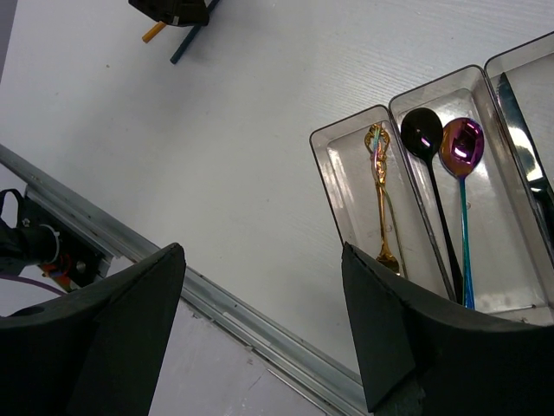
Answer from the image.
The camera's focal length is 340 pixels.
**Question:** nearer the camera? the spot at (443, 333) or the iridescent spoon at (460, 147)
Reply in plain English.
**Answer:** Of the spot at (443, 333) and the iridescent spoon at (460, 147), the camera is closer to the spot at (443, 333).

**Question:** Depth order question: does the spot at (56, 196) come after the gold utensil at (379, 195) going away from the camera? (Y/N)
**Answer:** Y

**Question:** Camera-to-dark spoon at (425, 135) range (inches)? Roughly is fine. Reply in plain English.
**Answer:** In this image, the depth of the dark spoon at (425, 135) is roughly 13 inches.

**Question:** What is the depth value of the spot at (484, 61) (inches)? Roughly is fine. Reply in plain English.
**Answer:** From the lens, the spot at (484, 61) is about 13 inches away.

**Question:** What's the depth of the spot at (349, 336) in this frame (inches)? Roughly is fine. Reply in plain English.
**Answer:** The spot at (349, 336) sits 15 inches from the camera.

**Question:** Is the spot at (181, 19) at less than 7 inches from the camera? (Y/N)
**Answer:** N

